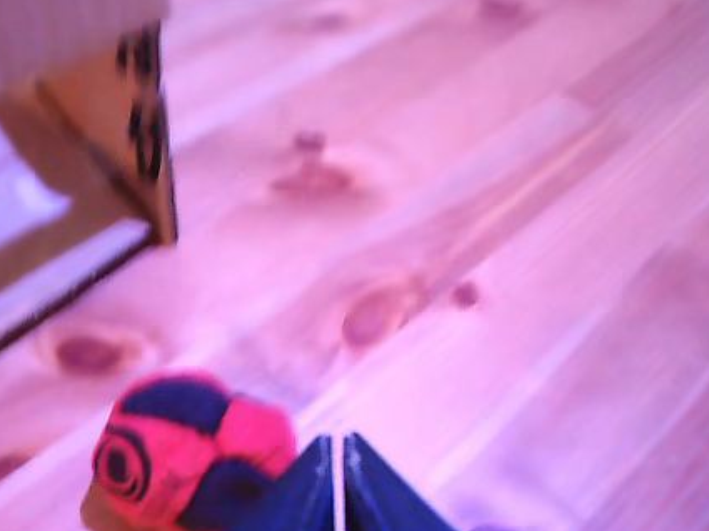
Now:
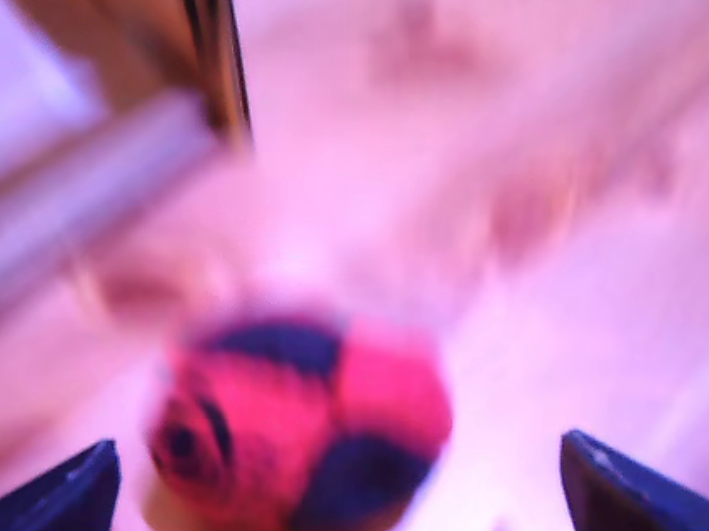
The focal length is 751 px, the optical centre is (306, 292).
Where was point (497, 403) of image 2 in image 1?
hidden
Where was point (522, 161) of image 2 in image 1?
[374, 273]
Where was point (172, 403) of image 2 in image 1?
[105, 434]
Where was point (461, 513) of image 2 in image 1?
hidden
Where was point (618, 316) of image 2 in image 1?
[422, 391]
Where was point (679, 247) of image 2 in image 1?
[471, 345]
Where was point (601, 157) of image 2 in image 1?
[428, 275]
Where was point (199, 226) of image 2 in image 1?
[134, 305]
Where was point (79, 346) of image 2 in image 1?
[38, 390]
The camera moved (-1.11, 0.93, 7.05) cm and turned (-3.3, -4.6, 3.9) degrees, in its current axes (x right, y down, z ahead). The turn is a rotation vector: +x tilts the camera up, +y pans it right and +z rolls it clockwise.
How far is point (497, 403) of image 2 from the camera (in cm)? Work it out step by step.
In image 1: hidden, so can't triangulate
Depth by eye ≈ 15.5 cm
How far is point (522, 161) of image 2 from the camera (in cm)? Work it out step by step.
In image 1: (374, 273)
Lens distortion: small
With the camera's turn undone = (374, 273) rotated by (3.3, 4.6, -3.9) degrees = (433, 222)
Parallax in x = 433 - 522 = -89 px
Pixels from centre = 433 - 306 = 127 px
Depth = (focal length * move right - pixels from centre * move ahead) / parallax = (751 * (-1.11) - 127 * 7.05) / (-89) = (-833.61 - 895.35) / (-89) = -1728.96 / (-89) = 19.4 cm
